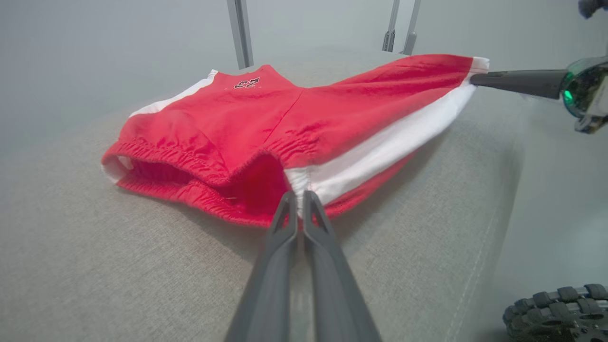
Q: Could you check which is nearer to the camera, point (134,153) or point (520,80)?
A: Point (134,153)
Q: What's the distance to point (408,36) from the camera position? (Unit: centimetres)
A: 113.6 cm
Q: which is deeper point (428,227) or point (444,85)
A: Point (444,85)
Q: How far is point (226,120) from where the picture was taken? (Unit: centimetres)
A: 23.1 cm
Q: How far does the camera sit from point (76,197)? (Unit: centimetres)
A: 18.6 cm
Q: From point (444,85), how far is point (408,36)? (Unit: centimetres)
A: 113.1 cm
